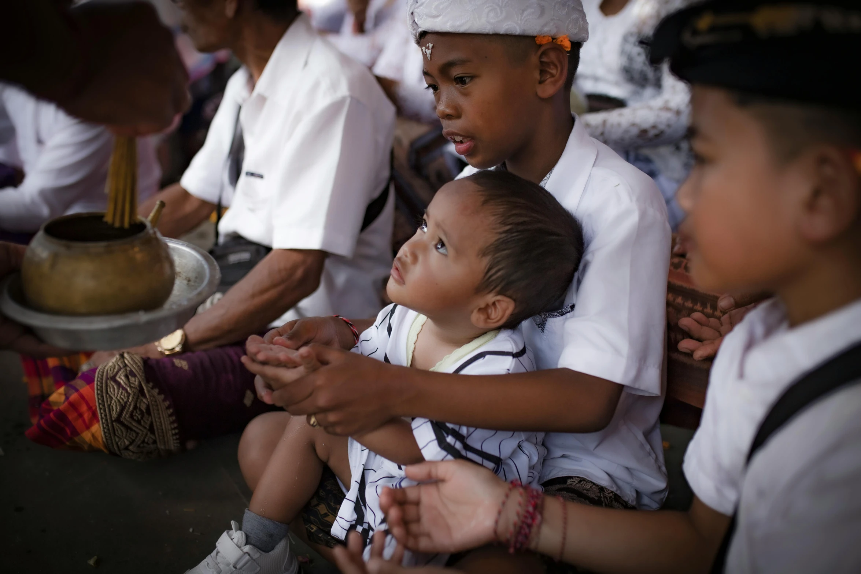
length the beaded bracelet at (522, 516) please
Report lengths in millimeters. Format: JSON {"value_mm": 62}
